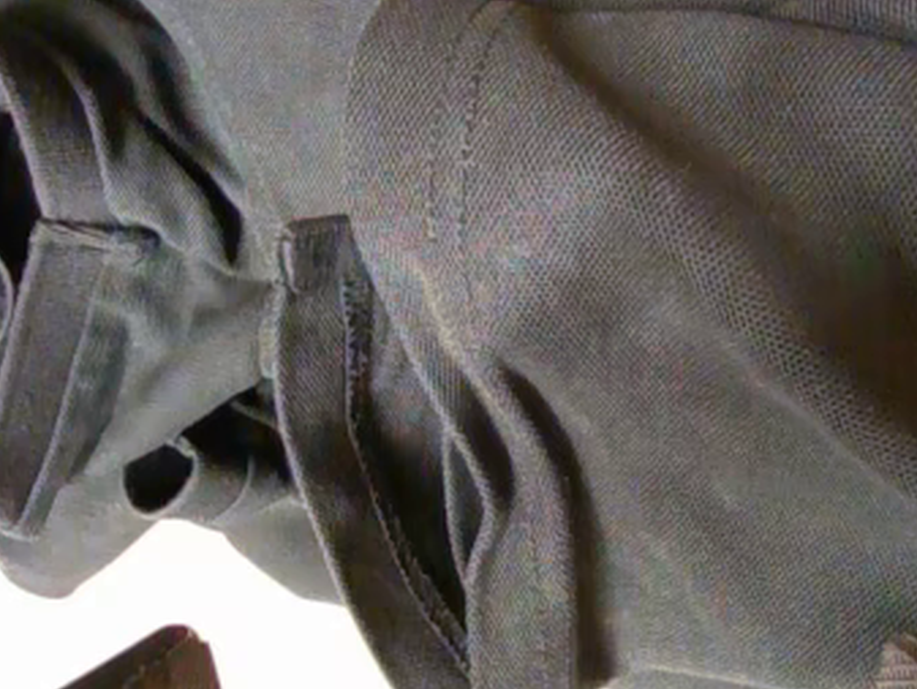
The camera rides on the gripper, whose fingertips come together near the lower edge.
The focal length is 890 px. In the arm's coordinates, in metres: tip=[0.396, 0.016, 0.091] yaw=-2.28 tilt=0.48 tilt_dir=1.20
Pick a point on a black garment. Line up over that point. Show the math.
Black garment: pixel (804, 243)
Going straight down, the gripper lands at: (672, 456)
Offset right in the picture ≈ 0.011 m
Offset up in the picture ≈ 0.033 m
Picture right, in the arm's axes = (cos(yaw), sin(yaw)) = (cos(-2.28), sin(-2.28)) = (-0.651, -0.759)
Picture up, in the arm's axes = (-sin(yaw), cos(yaw)) = (0.759, -0.651)
Move = offset right · picture right + offset up · picture up = 0.011 · (-0.651, -0.759) + 0.033 · (0.759, -0.651) = (0.018, -0.030) m
New position = tip + move = (0.396, 0.016) + (0.018, -0.030) = (0.414, -0.014) m
Distance to move = √(0.018² + (-0.030)²) = 0.035 m
Lined up before the move (within 0.02 m)? 0.035 ≥ 0.02, so no
